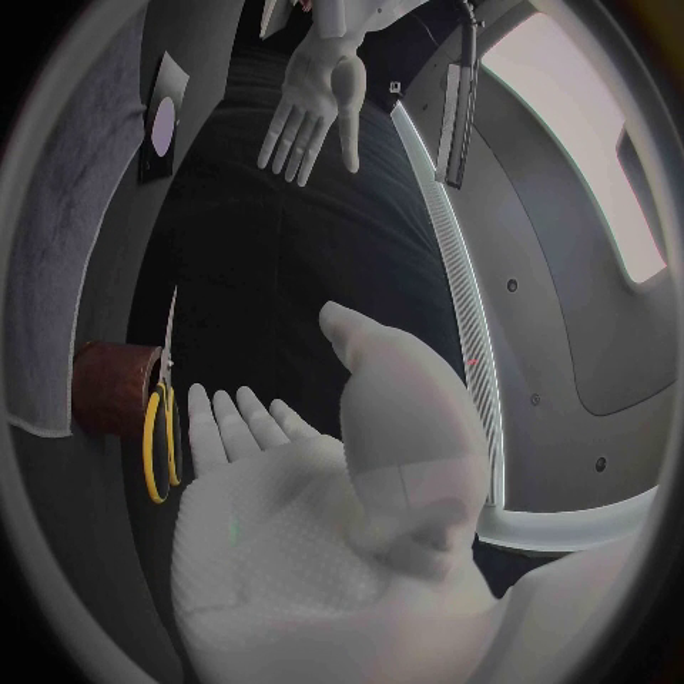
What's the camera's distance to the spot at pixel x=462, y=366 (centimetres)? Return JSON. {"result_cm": 118.5}
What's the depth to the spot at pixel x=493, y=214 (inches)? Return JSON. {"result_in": 36.6}
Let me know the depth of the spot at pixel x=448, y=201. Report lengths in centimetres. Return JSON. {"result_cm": 123.3}
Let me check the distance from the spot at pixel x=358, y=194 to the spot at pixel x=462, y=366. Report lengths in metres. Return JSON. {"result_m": 1.168}
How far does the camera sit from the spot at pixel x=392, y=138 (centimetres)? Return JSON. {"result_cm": 146.2}
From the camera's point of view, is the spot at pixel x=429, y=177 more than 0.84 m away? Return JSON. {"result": true}
